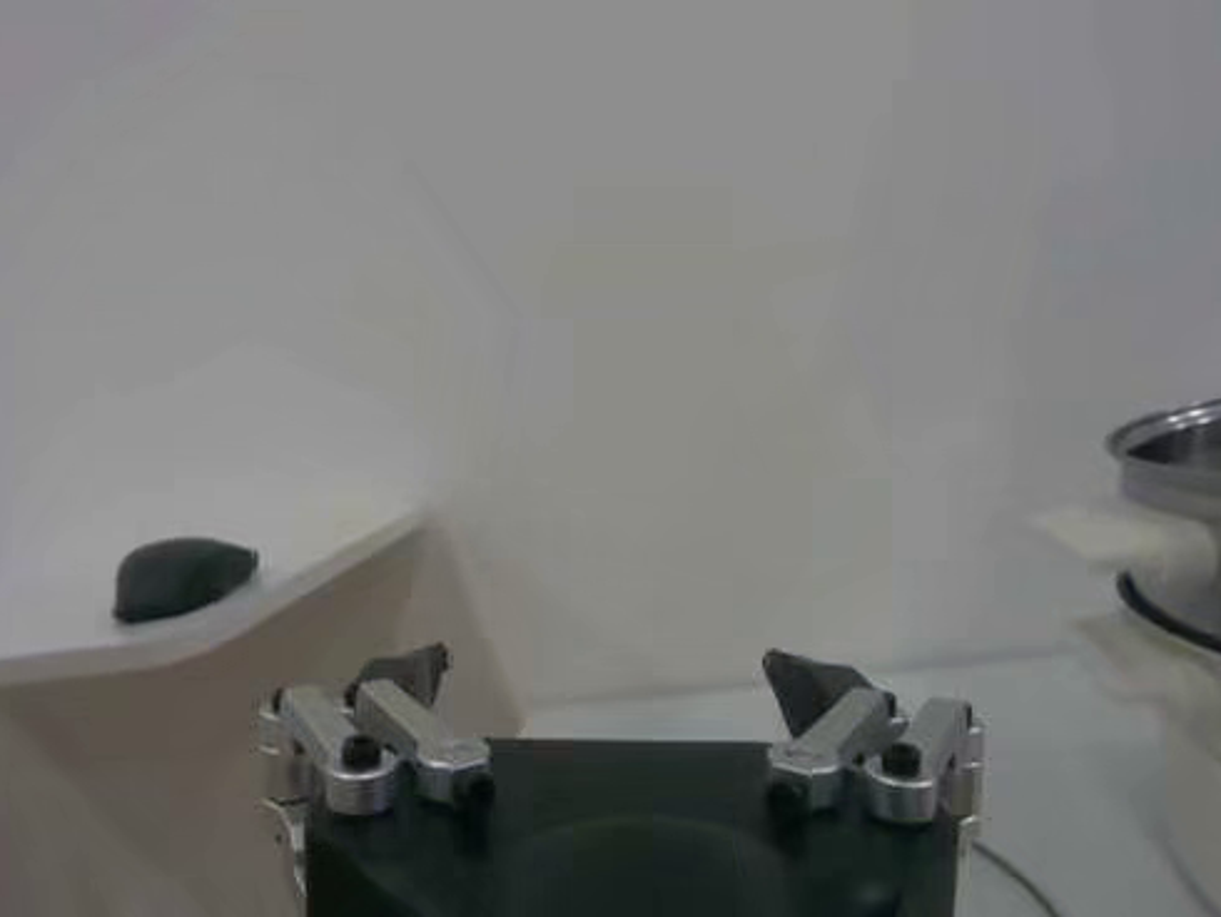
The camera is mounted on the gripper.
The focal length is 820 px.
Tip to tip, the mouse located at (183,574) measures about 0.092 meters.
